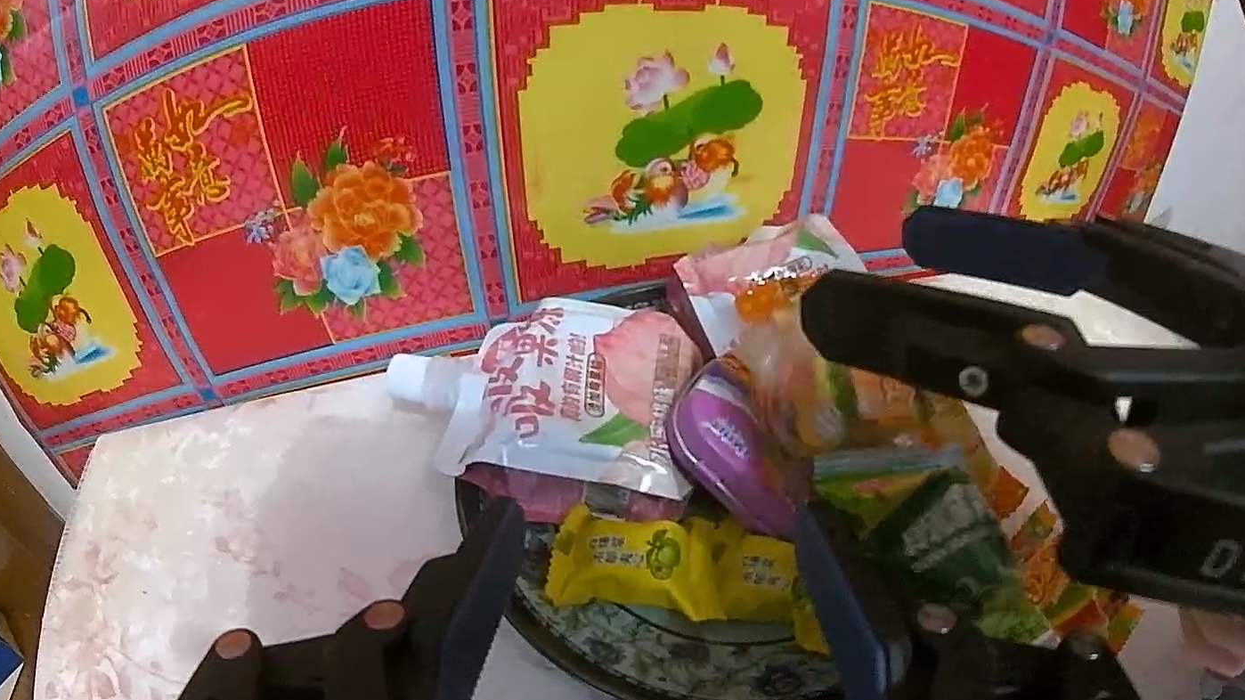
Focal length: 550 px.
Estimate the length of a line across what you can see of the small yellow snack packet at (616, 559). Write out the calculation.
Physical size ≈ 4.2 cm
Opposite edges: (552, 553), (712, 570)
Size in pixels = √((712 - 552)² + (570 - 553)²) = 161 px
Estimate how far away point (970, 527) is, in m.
0.100
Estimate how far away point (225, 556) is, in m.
0.137
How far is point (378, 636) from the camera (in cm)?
6.8
